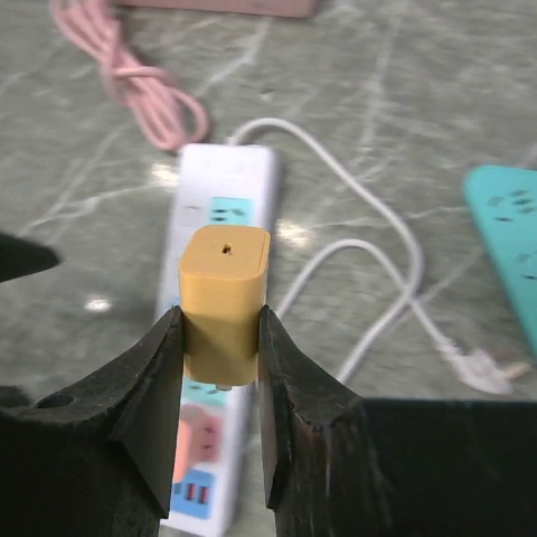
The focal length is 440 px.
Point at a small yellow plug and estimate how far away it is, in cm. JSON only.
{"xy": [224, 262], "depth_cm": 13.9}
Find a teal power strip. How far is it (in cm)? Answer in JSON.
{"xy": [530, 213], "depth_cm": 28.6}
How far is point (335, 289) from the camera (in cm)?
34.8
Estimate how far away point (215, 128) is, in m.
0.39
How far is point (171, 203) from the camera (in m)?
0.39
